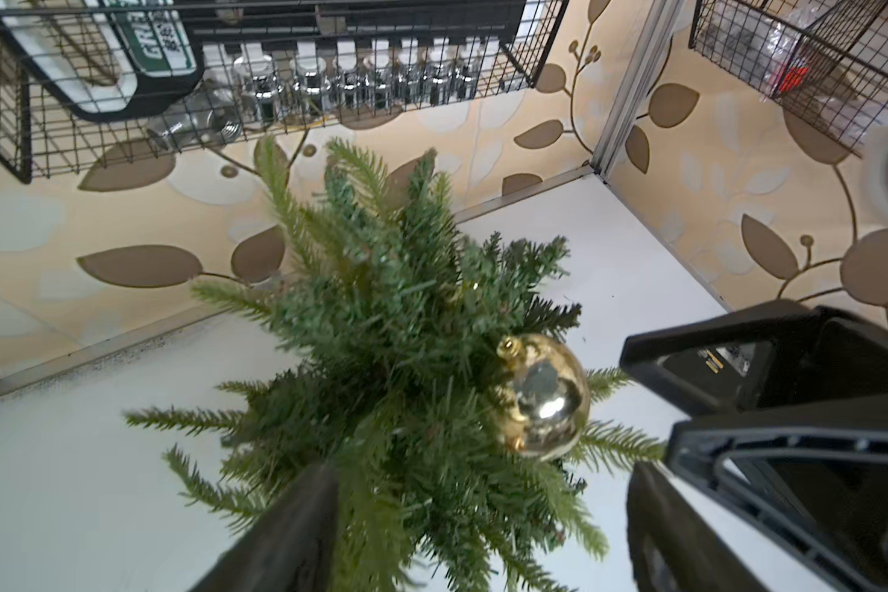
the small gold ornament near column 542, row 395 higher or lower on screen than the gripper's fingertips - Higher
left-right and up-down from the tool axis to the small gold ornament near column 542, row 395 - Right by 2.8 cm, down by 5.2 cm
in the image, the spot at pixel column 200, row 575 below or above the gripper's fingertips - Below
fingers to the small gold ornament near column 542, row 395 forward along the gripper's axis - 7.9 cm
